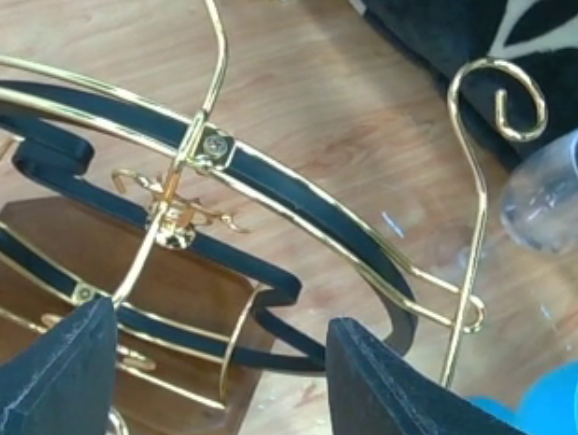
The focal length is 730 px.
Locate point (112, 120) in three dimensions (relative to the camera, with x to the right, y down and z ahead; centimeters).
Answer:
(-6.1, -3.3, 24.6)

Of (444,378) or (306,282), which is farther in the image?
(306,282)

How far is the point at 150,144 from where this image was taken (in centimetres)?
24.7

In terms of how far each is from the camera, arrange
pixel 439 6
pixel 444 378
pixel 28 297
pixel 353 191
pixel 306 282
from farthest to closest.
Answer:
1. pixel 353 191
2. pixel 306 282
3. pixel 439 6
4. pixel 28 297
5. pixel 444 378

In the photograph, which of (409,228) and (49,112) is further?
(409,228)

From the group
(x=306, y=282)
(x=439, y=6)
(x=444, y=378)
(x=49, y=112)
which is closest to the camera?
(x=49, y=112)

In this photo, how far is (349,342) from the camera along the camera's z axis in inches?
4.89

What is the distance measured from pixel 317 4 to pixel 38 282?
371mm

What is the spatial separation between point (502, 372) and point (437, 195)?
15.2cm

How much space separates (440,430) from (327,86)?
0.567 m

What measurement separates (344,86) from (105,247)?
258 millimetres

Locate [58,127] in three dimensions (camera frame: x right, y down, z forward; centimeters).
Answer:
(-9.2, -3.6, 28.4)

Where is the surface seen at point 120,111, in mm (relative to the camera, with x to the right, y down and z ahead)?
(-58, -37, 248)

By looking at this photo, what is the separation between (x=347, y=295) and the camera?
1.858 feet

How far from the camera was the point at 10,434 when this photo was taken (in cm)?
7.9

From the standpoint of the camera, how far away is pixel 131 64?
59.2 cm

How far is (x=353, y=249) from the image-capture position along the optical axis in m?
0.275

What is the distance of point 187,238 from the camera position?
0.325 m

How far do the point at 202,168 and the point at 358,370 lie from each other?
14.7 centimetres

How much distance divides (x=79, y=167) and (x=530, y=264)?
442 millimetres

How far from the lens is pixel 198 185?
1.861ft

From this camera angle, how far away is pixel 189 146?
24.4 centimetres
